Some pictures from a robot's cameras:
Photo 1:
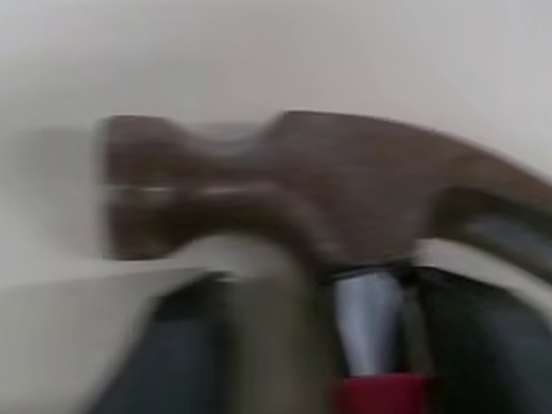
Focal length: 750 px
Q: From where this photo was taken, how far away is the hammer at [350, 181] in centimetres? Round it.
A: 10 cm.
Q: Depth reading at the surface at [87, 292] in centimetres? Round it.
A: 10 cm.
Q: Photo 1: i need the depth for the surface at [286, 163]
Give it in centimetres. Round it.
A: 10 cm.
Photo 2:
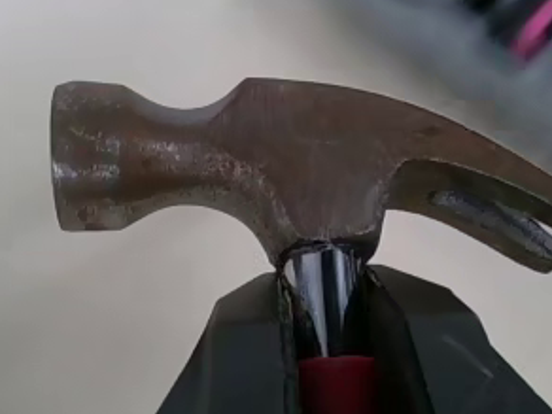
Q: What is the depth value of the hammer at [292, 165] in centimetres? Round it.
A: 10 cm.
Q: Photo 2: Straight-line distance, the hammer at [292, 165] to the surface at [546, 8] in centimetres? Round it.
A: 13 cm.
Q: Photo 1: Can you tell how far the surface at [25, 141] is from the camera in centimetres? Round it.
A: 11 cm.
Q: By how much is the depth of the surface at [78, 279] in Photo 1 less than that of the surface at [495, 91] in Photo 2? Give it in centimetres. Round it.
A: 9 cm.
